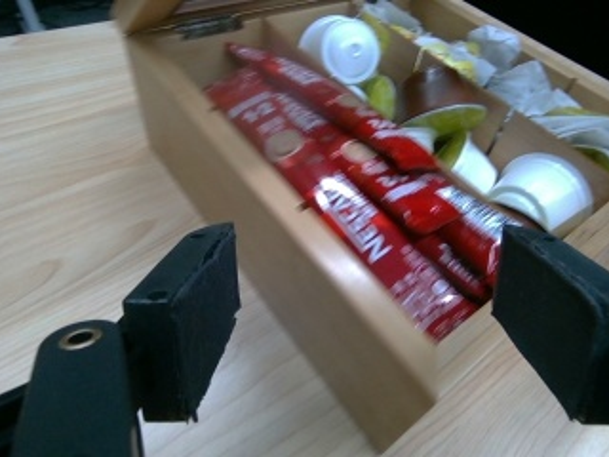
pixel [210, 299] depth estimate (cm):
8.0
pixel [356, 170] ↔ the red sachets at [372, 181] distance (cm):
0.9
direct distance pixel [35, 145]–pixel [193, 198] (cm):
11.4
